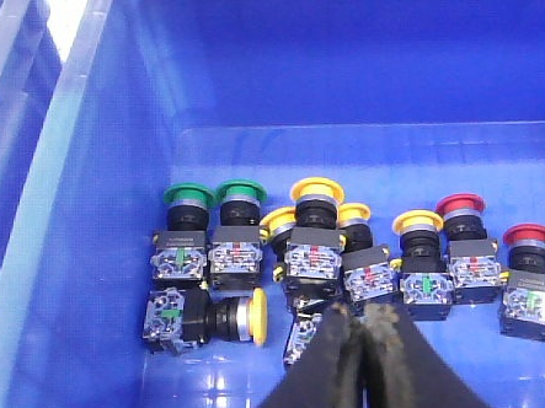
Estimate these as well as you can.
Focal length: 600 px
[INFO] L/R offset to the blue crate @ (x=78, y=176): 13.8cm to the left
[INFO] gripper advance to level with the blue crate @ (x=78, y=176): 19.6cm
